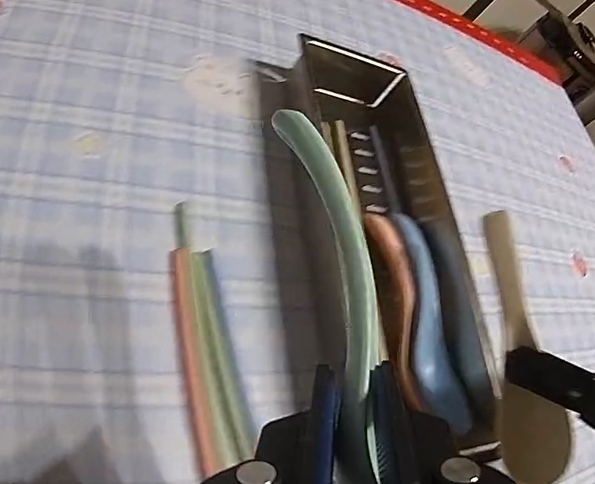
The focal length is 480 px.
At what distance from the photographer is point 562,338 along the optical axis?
0.359 meters

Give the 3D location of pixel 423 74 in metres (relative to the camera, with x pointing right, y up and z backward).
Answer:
(0.122, 0.168, -0.451)

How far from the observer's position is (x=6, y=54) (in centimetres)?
24.7

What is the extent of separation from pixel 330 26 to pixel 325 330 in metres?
0.293

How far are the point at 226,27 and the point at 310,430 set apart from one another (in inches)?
13.14

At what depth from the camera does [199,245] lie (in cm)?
25.2

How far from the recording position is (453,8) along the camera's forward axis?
139.6 centimetres

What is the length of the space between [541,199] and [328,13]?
0.281 m

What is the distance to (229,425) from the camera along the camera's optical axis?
0.691 ft

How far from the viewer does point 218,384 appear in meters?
0.218

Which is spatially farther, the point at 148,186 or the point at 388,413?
the point at 148,186

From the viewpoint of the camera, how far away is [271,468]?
0.078 metres

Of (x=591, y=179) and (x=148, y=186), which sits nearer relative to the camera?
(x=148, y=186)

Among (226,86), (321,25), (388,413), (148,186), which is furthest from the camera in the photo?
(321,25)

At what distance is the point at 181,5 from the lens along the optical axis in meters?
0.339

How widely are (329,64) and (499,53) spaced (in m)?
0.383

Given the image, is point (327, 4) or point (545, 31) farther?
point (545, 31)

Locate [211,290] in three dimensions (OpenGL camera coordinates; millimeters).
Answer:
(-43, -24, -239)

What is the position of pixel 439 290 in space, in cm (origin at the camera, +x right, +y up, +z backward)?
(8.7, -3.0, -28.7)

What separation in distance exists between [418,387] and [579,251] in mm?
307

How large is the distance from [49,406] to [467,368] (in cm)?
22.0

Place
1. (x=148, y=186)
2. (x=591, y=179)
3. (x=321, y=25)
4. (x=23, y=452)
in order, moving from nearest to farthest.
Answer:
(x=23, y=452) < (x=148, y=186) < (x=321, y=25) < (x=591, y=179)

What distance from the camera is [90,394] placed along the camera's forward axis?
0.191 meters
